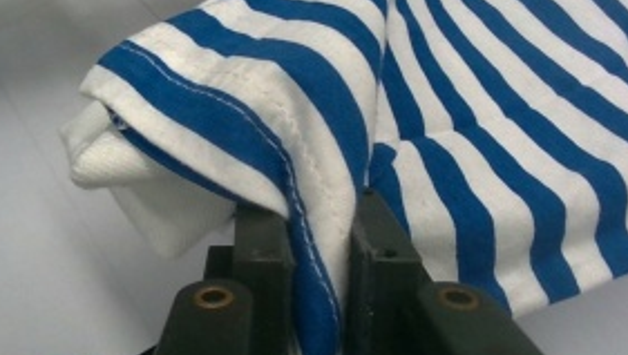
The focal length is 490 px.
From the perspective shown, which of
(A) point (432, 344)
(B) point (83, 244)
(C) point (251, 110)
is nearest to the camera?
(A) point (432, 344)

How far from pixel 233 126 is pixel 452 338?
0.169 ft

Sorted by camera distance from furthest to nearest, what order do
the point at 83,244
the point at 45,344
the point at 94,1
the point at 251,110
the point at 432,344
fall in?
the point at 94,1, the point at 83,244, the point at 45,344, the point at 251,110, the point at 432,344

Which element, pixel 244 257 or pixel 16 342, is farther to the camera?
pixel 16 342

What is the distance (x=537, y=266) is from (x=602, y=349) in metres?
0.07

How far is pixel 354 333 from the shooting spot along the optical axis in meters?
0.08

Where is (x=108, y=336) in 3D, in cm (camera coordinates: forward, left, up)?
(17.5, 7.8, -6.0)

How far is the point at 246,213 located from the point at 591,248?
3.72 inches

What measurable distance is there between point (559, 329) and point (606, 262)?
58 mm

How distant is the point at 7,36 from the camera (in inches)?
10.35

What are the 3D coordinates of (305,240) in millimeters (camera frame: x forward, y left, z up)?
(87, 2, -11)

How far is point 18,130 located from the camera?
227 mm

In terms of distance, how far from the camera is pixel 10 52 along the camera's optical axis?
0.26 metres

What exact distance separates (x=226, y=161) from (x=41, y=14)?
25.1 cm

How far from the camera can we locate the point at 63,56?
0.832ft

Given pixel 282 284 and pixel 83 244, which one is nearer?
pixel 282 284

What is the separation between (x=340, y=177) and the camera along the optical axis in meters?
0.09

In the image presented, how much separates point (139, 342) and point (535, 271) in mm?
134

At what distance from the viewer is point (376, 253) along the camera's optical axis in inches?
3.03

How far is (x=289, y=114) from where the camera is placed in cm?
9.0

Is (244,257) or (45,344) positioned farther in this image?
(45,344)

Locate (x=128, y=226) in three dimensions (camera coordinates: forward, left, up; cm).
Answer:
(19.9, 7.9, -2.1)

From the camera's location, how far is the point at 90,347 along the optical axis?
17.2 centimetres
